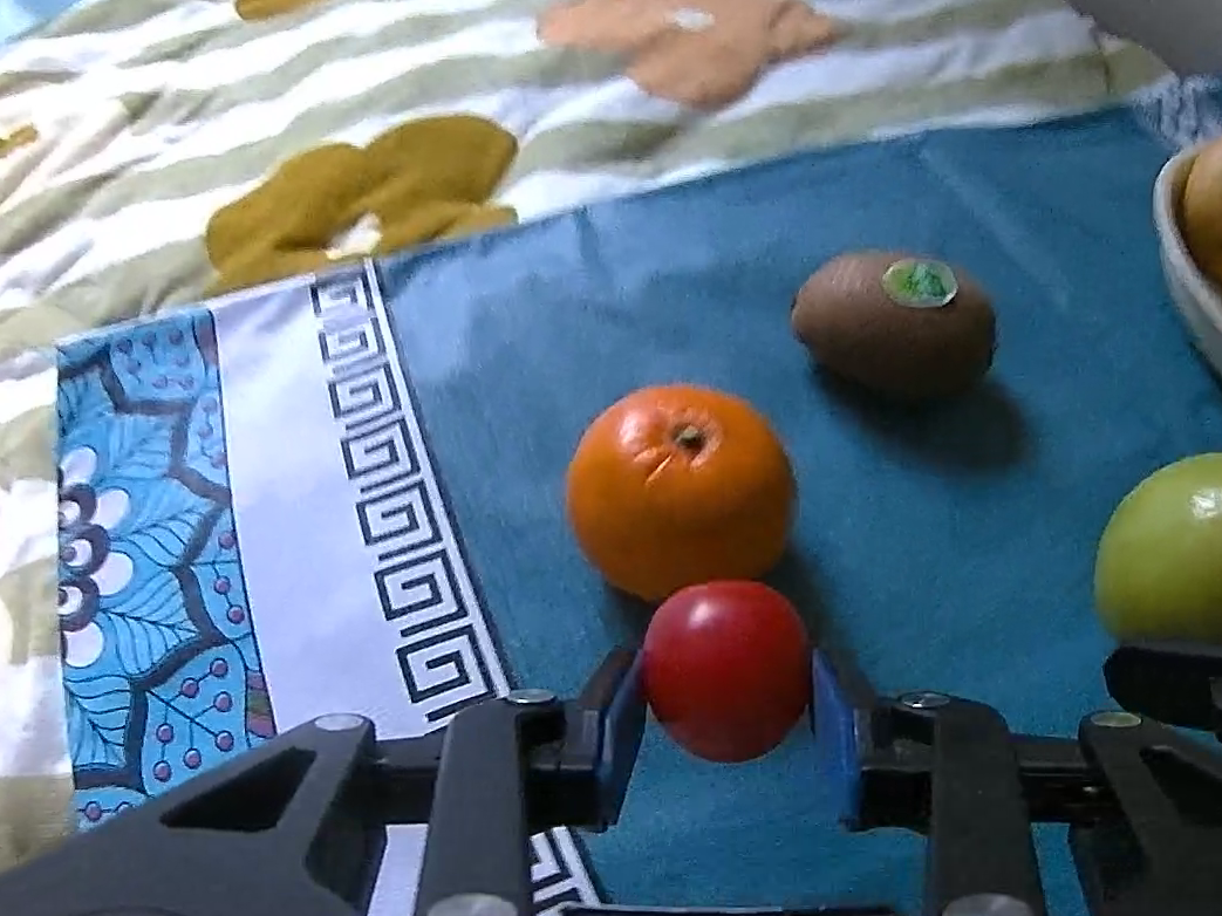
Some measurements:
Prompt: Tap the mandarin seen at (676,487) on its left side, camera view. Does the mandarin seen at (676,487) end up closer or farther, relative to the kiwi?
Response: closer

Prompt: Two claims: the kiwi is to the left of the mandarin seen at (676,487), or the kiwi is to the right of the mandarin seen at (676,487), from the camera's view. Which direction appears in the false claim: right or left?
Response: left

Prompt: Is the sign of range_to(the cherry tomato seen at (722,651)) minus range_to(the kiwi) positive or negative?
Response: negative

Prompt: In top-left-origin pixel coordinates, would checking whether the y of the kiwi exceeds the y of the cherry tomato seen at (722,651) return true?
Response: no

